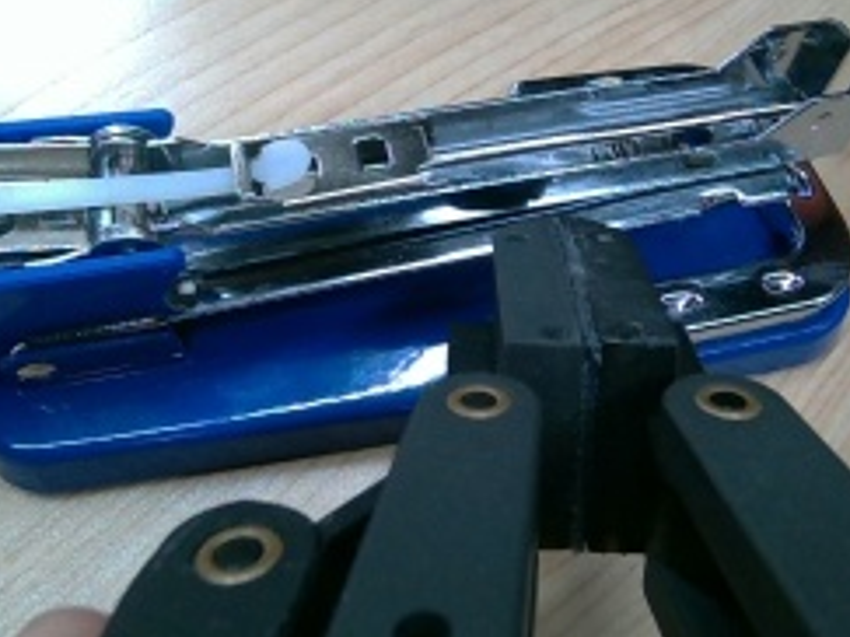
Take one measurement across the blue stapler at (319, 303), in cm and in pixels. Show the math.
Real size ≈ 4.3 cm
Edge pixels: (299, 131), (336, 444)
Size in pixels = sqrt((336 - 299)^2 + (444 - 131)^2) = 315 px
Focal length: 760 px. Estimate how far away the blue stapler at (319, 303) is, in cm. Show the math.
Depth = focal length * real size / size in pixels = 760 * 4.3 / 315 = 10.4 cm
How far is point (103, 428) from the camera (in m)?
0.10
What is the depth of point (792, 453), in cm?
6.3
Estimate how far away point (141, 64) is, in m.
0.15
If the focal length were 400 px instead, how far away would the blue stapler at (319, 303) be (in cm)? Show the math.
Depth = focal length * real size / size in pixels = 400 * 4.3 / 315 = 5.5 cm
